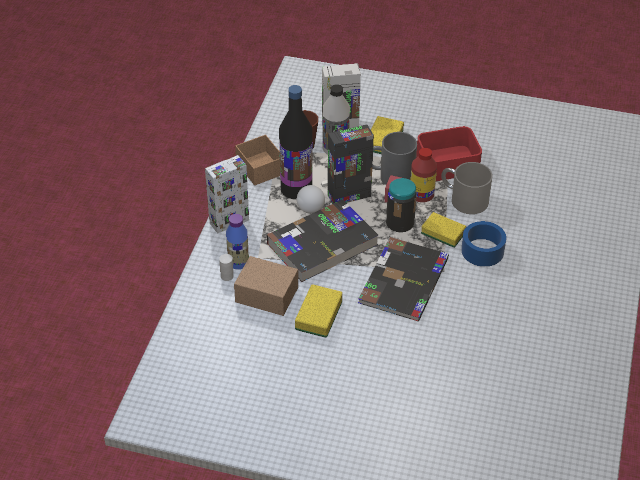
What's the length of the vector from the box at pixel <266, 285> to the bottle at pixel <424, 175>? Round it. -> Roughly 0.5 m in a straight line.
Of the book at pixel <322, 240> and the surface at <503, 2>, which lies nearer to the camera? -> That would be the book at pixel <322, 240>.
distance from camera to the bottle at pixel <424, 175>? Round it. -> Its depth is about 2.9 m.
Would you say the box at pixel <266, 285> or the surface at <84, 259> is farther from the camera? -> It's the surface at <84, 259>.
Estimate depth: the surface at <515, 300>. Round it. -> About 2.7 m.
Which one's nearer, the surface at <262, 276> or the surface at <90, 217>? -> The surface at <262, 276> is nearer the lens.
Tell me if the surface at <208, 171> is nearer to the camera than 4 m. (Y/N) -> Y
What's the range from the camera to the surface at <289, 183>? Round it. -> 2.9 m from the camera.
